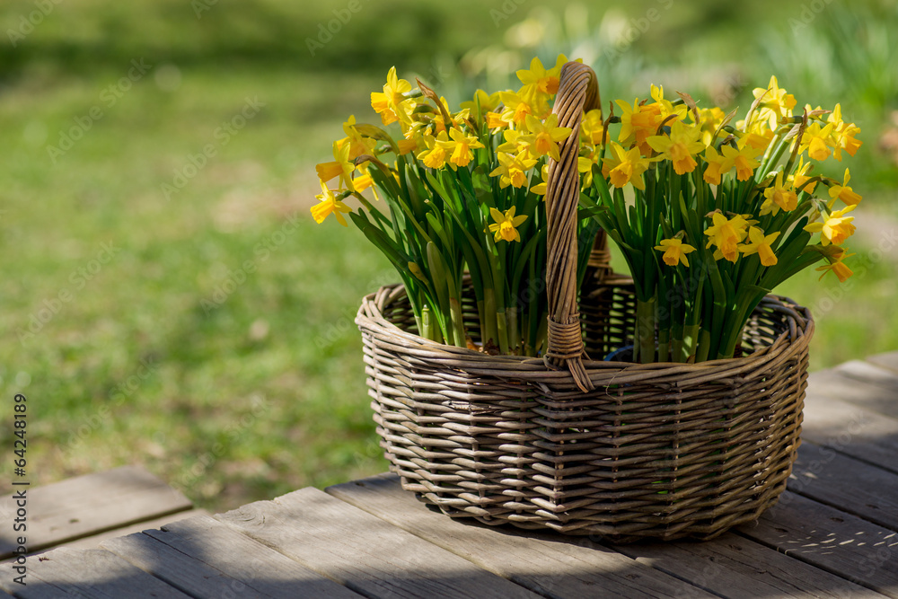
Quick sanity check: the braided handle wrapping more than 200 centimeters out from the camera?
Answer:
No.
What's the depth of the basket rim in this frame?
Answer:
Approx. 114.6 centimeters.
what depth is the wicker basket at
Answer:
Approx. 114.3 centimeters.
